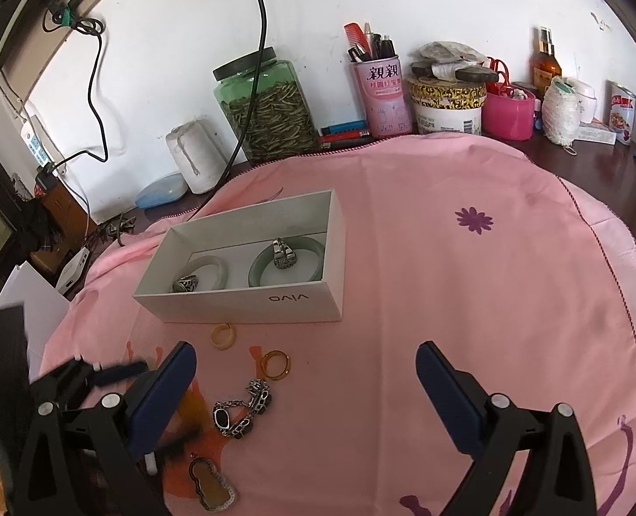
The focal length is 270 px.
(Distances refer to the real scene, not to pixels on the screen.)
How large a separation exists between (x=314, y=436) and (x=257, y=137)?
0.339m

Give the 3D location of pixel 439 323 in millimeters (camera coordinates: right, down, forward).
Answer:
(81, 43, 161)

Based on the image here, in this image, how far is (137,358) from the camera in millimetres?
215

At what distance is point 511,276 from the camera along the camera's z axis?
16.3cm

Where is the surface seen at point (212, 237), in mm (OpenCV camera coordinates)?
(-111, -23, 269)

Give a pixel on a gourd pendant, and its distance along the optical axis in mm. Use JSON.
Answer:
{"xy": [213, 490], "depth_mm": 118}

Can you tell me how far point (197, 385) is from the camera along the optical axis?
0.180 metres

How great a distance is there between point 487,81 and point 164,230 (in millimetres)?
468

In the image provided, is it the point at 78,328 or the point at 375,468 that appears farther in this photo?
the point at 78,328

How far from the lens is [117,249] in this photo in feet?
1.120

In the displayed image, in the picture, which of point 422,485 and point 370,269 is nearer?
point 422,485

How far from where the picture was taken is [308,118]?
0.319 meters

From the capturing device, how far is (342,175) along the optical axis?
11.86 inches

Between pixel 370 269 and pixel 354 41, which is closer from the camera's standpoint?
pixel 370 269

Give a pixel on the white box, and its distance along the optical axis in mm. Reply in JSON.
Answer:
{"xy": [264, 297], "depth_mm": 173}

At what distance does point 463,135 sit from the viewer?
26.2cm

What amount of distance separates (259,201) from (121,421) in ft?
0.989

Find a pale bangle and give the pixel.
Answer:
(210, 270)

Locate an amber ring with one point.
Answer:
[276,364]

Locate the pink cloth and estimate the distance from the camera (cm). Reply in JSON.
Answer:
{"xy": [483, 312], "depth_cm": 15.5}

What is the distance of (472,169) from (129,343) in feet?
1.389

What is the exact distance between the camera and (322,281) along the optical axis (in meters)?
0.155

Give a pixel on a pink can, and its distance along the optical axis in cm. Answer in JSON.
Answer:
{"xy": [384, 98], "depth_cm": 29.1}
